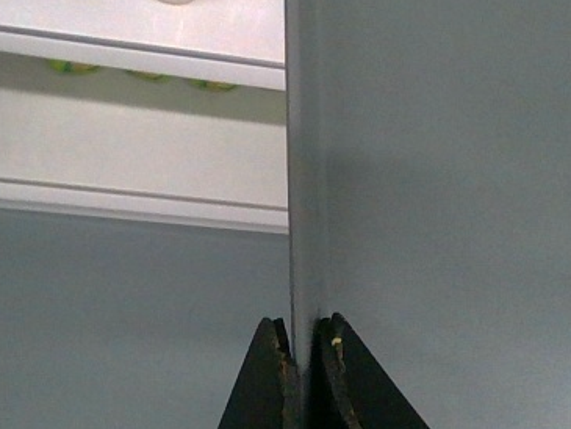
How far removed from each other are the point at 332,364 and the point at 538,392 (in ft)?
0.154

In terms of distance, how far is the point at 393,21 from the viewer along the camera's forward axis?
127 mm

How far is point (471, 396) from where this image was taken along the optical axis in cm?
11.1

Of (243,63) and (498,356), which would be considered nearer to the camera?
(498,356)

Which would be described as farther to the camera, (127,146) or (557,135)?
(127,146)

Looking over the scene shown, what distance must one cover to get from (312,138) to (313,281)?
0.030 meters

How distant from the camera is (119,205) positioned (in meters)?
0.949

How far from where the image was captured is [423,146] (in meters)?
0.120

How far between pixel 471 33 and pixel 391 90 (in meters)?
0.022

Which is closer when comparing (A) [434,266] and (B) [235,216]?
(A) [434,266]

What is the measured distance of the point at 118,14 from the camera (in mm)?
637

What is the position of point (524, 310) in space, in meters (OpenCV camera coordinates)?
(0.042, 0.017, 0.115)

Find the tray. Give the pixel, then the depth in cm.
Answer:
(506, 121), 12.5 cm

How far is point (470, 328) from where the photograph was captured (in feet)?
0.367

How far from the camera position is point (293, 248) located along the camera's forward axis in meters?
0.096

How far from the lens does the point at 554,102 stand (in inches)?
5.06

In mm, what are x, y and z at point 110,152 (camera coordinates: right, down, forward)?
(-250, -89, 889)

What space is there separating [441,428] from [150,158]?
0.860 metres
